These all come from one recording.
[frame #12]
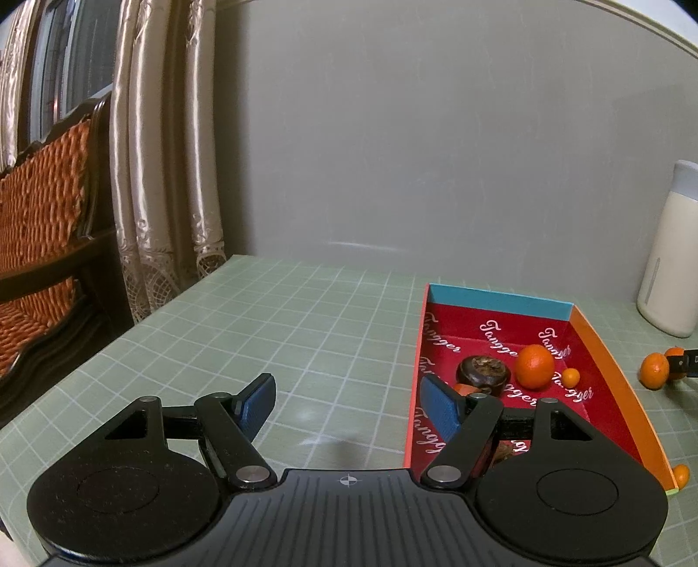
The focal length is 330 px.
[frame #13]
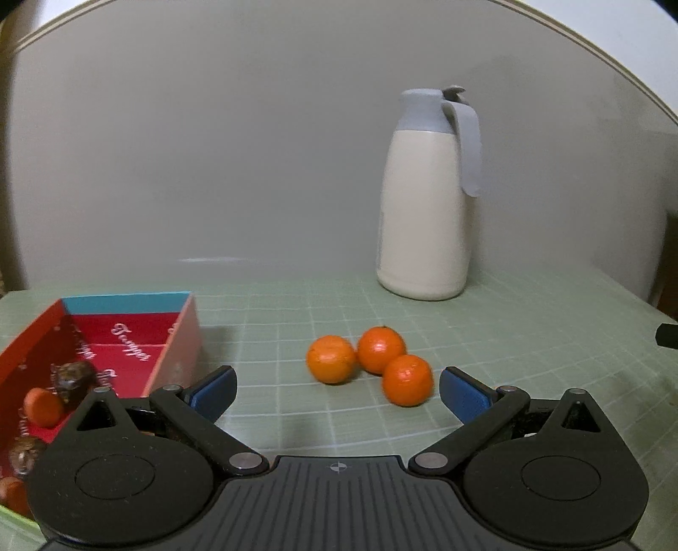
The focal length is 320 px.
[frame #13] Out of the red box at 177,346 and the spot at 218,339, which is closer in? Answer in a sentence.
When the red box at 177,346 and the spot at 218,339 are compared by distance to the camera, the closer is the red box at 177,346.
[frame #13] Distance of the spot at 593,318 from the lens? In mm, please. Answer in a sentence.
The estimated depth of the spot at 593,318 from the camera is 345 mm.
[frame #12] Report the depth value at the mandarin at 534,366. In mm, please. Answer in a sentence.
The mandarin at 534,366 is at a depth of 236 mm.
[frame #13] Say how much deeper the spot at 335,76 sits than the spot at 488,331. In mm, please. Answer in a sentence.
From the viewpoint, the spot at 335,76 is farther than the spot at 488,331 by approximately 62 mm.
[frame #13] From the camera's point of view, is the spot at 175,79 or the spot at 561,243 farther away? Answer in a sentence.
Depth comparison of the spot at 561,243 and the spot at 175,79: the farther is the spot at 561,243.
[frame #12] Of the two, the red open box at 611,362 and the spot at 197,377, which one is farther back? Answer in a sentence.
Between the red open box at 611,362 and the spot at 197,377, the object deeper in the scene is the spot at 197,377.
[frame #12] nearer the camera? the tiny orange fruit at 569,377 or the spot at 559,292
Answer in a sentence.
Looking at the tiny orange fruit at 569,377 and the spot at 559,292, what sits nearer the lens is the tiny orange fruit at 569,377.
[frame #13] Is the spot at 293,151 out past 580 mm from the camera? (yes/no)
No.
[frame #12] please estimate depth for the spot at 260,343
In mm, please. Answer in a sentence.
The estimated depth of the spot at 260,343 from the camera is 316 mm.
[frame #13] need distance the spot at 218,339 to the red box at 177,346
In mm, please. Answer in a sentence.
Measured point to point, the spot at 218,339 and the red box at 177,346 are 95 mm apart.
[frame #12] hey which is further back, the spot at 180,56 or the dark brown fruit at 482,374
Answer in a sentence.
Checking the spot at 180,56 against the dark brown fruit at 482,374, the farther from the camera turns out to be the spot at 180,56.
